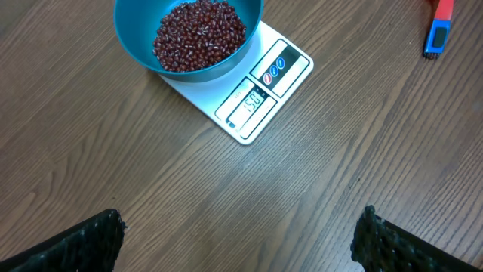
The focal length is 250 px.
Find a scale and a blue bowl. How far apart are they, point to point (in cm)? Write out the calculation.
Scale: at (240, 98), depth ≈ 32.6 cm
Blue bowl: at (139, 14), depth ≈ 30.2 cm
Offset across the image ≈ 16.0 cm
Depth offset = 32.6 - 30.2 = 2.4 cm
Total distance = √(offset across the image² + depth offset²) = √(16.0² + 2.4²) = 16.2 cm
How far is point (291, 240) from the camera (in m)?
0.306
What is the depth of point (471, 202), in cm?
29.9
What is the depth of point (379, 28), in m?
0.354
